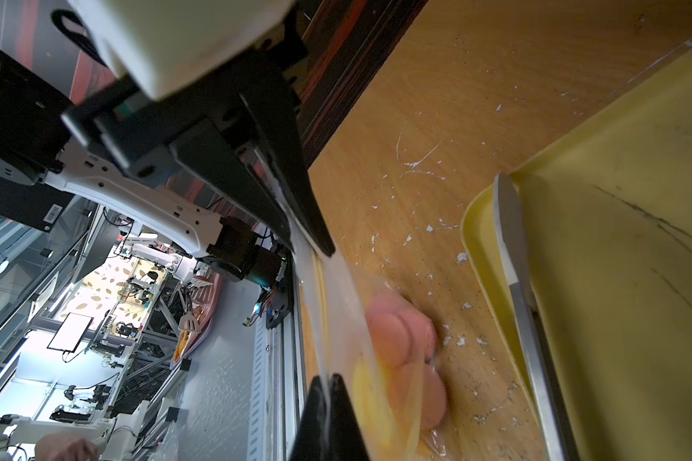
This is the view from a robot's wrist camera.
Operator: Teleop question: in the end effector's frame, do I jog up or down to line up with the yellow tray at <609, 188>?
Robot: up
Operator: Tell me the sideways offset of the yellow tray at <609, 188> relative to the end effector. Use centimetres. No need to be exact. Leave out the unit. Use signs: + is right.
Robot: 18
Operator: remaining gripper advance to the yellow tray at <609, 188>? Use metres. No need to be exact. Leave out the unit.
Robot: 0.10
